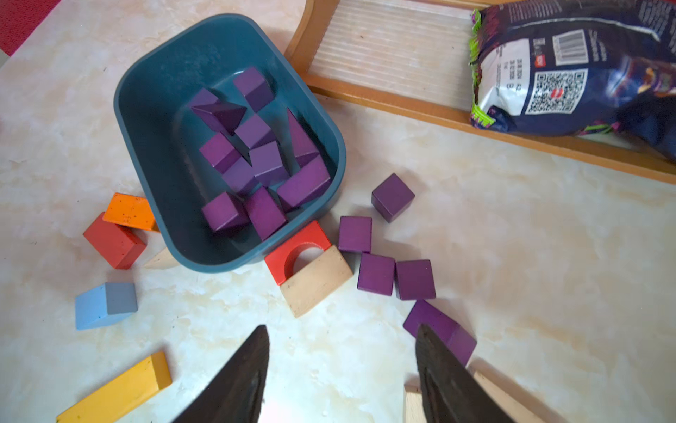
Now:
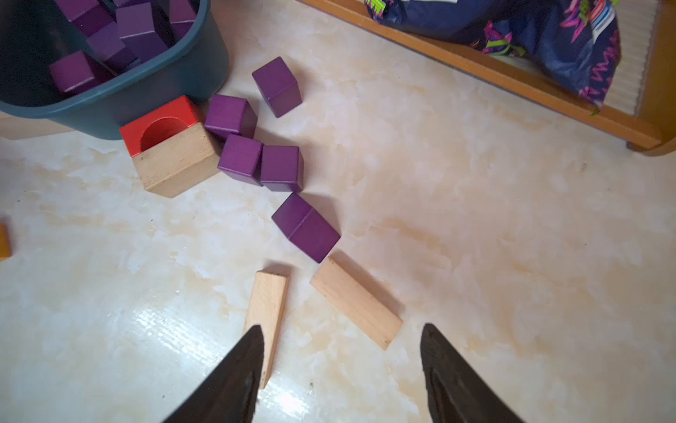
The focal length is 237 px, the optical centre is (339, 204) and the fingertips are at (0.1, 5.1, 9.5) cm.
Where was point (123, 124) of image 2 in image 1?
[267, 254]
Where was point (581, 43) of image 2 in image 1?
out of view
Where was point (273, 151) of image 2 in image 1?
[406, 266]
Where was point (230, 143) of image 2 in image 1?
[365, 263]
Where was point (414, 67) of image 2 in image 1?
[511, 157]
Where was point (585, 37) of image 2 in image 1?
out of view
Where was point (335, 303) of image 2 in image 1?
out of view
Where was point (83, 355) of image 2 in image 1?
out of view
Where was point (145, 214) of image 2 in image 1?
[283, 332]
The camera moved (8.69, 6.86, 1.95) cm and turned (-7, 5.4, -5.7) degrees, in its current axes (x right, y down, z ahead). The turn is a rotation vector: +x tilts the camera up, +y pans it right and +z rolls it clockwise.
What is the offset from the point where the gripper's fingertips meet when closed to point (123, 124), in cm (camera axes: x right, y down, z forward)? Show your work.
Same point in image 1: (267, 254)
Lens distortion: small
With the camera's turn undone = (267, 254) rotated by (7, -5.4, 5.7) degrees = (240, 217)
Disparity in x = 240 - 123 = 117 px
Pixels from centre = 240 - 339 = -99 px
Depth = (focal length · move right - pixels from centre · move ahead) / disparity = (237 · 8.69 - (-99) · 1.95) / 117 = (2059.53 - (-193.05)) / 117 = 2252.58 / 117 = 19.3 cm
Right of the camera ≈ -17.7 cm
Down from the camera ≈ -6.0 cm
From the fingertips = (right, down, depth) - fingertips = (-17.7, -6.0, 19.3) - (0.1, 5.1, 9.5) = (-17.8, -11.1, 9.8) cm
Between the fingers? no
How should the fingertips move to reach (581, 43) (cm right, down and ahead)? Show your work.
Same point in image 1: out of view, so can't triangulate
Estimated depth ≈ 17.1 cm
Right of the camera ≈ 17.6 cm
Down from the camera ≈ -10.9 cm
From the fingertips = (right, down, depth) - fingertips = (17.6, -10.9, 17.1) - (0.1, 5.1, 9.5) = (17.5, -16.0, 7.6) cm
Between the fingers? no
